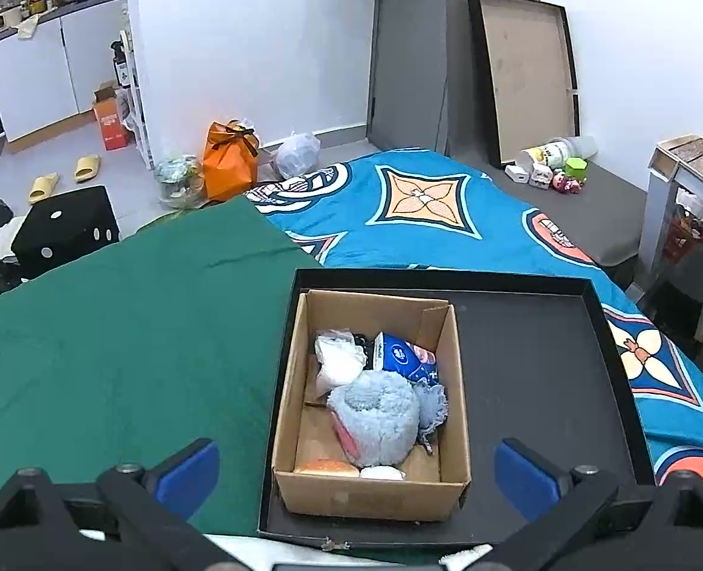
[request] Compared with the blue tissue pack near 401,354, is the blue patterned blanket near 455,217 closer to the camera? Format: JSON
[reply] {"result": false}
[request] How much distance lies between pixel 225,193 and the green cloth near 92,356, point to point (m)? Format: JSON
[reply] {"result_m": 1.075}
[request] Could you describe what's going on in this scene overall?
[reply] An open cardboard box holding several items, including a fluffy plush toy, sits in front of a pair of robot gripper arms. The surface is covered with a green cloth and a patterned blue one. Behind it is a room with white walls, bags on the floor and assorted household items.
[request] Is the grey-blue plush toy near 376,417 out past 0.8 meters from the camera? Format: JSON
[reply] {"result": false}
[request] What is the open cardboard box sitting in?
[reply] It is sitting in a large, shallow black tray.
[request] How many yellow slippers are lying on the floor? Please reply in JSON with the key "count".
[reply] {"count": 2}
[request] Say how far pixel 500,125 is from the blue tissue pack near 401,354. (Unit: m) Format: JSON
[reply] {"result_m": 0.683}
